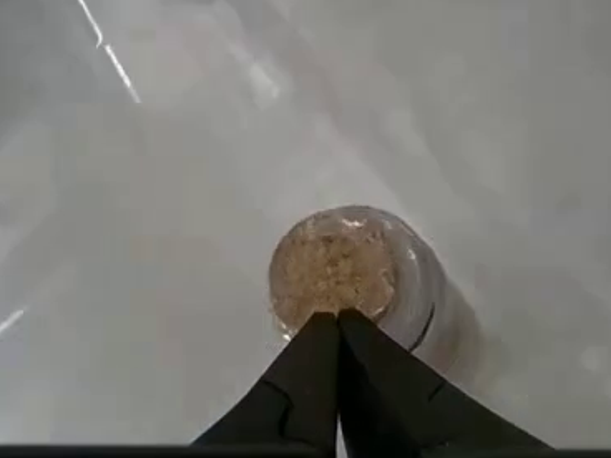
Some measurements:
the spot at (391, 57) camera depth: 19.8 centimeters
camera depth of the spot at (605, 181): 15.5 centimeters
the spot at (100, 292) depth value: 21.7 centimeters
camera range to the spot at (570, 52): 17.2 centimeters
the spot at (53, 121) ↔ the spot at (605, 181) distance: 24.1 centimeters
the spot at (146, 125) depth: 23.8 centimeters
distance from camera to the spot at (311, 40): 21.6 centimeters
